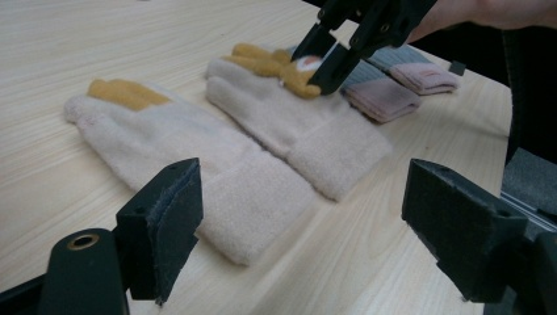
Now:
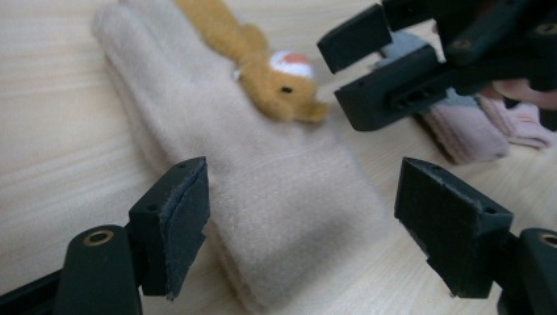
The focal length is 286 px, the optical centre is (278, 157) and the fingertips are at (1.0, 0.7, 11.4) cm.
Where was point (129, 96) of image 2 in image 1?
[110, 152]
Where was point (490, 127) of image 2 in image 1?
[401, 88]
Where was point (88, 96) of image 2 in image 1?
[73, 164]
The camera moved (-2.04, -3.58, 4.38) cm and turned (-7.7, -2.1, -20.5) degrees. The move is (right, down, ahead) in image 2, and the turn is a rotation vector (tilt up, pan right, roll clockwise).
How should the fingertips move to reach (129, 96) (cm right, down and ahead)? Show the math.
In image 1: (110, 152)
Lens distortion: small
Corrected for the turn = (110, 152) rotated by (7.7, 2.1, 20.5) degrees = (139, 57)
Parallax in y = 57 - 96 = -39 px
Pixels from centre = 57 - 157 = -100 px
Depth = (focal length × move down - pixels from centre × move ahead) / parallax = (286 × (-3.58) - (-100) × 4.38) / (-39) = (-1023.88 - (-438)) / (-39) = -585.88 / (-39) = 15.0 cm
Right of the camera = (x - centre x) × depth / focal length = (129 - 278) × 15.0 / 286 = -7.8 cm
Down from the camera = (y - centre y) × depth / focal length = (96 - 157) × 15.0 / 286 = -3.2 cm
From the fingertips = (right, down, depth) - fingertips = (-7.8, -3.2, 15.0) - (1.0, 0.7, 11.4) = (-8.8, -3.9, 3.6) cm
Would closing now pinch that exact spot? no
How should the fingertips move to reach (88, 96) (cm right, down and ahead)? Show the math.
In image 1: (73, 164)
Lens distortion: small
Corrected for the turn = (73, 164) rotated by (7.7, 2.1, 20.5) degrees = (101, 56)
Parallax in y = 56 - 96 = -40 px
Pixels from centre = 56 - 157 = -101 px
Depth = (focal length × move down - pixels from centre × move ahead) / parallax = (286 × (-3.58) - (-101) × 4.38) / (-40) = (-1023.88 - (-442.38)) / (-40) = -581.5 / (-40) = 14.5 cm
Right of the camera = (x - centre x) × depth / focal length = (88 - 278) × 14.5 / 286 = -9.6 cm
Down from the camera = (y - centre y) × depth / focal length = (96 - 157) × 14.5 / 286 = -3.1 cm
From the fingertips = (right, down, depth) - fingertips = (-9.6, -3.1, 14.5) - (1.0, 0.7, 11.4) = (-10.6, -3.8, 3.1) cm
Would closing now pinch that exact spot? no
